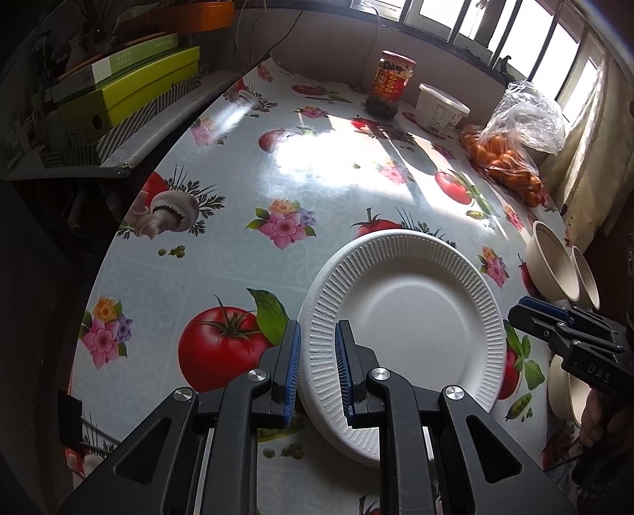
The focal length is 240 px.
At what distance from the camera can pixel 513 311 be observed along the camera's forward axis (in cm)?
14.3

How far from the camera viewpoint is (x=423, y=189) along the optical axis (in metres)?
0.282

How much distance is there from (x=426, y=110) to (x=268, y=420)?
1.780 ft

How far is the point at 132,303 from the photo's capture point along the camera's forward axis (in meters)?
0.149

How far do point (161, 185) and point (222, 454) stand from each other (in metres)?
0.243

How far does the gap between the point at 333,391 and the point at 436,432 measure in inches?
3.05

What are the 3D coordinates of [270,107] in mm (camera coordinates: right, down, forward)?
(-74, -261, 338)

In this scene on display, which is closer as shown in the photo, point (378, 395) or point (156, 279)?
point (378, 395)

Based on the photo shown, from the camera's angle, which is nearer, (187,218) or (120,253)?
(120,253)

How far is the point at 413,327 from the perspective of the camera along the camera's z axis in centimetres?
16.4

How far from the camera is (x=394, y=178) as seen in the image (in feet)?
0.922

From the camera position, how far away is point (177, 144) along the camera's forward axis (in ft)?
0.722

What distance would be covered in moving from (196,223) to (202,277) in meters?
0.056

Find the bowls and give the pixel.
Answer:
[554, 265]

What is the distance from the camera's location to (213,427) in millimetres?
62

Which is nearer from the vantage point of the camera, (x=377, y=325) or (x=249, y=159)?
(x=377, y=325)

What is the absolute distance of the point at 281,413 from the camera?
0.218ft

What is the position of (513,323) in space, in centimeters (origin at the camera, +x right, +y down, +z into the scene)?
(15.8, 4.6, 14.1)
